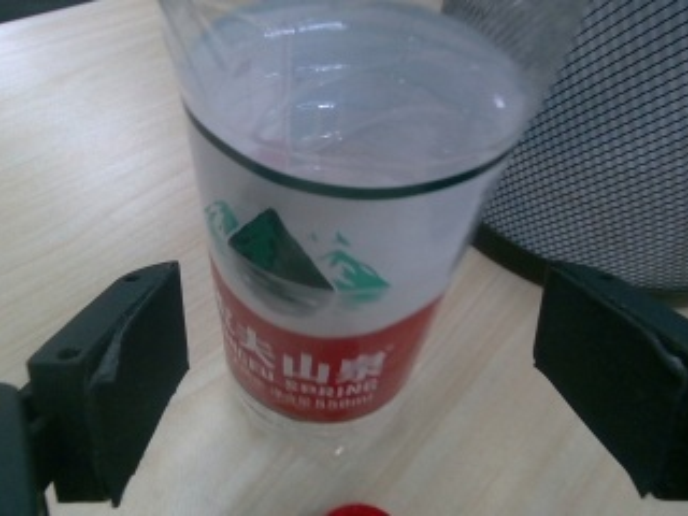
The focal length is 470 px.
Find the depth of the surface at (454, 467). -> 16.5 cm
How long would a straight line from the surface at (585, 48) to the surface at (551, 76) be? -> 1.3 cm
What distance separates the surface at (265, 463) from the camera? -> 15.8 cm
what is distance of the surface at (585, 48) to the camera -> 16.0 cm
